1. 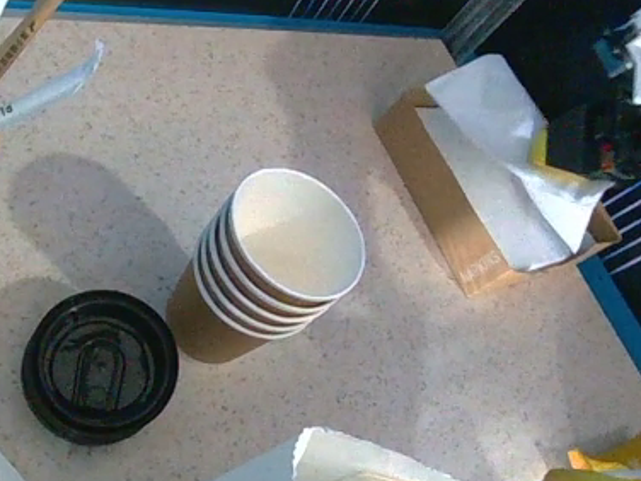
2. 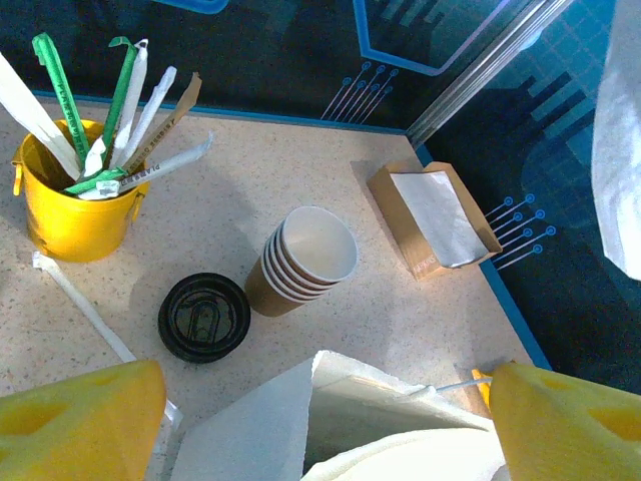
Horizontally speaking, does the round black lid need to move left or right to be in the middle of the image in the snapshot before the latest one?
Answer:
Right.
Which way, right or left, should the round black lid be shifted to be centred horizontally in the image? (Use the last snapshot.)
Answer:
Right.
